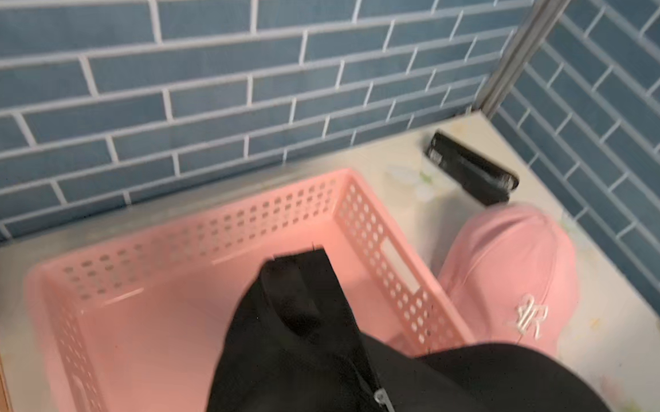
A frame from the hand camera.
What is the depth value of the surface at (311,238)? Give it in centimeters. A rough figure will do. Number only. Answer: 50
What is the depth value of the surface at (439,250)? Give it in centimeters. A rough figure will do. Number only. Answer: 54
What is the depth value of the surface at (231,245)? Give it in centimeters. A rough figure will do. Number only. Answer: 45
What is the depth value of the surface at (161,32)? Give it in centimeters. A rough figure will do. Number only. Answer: 37
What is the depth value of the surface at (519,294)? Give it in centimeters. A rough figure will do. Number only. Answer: 41
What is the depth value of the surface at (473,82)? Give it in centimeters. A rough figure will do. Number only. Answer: 71
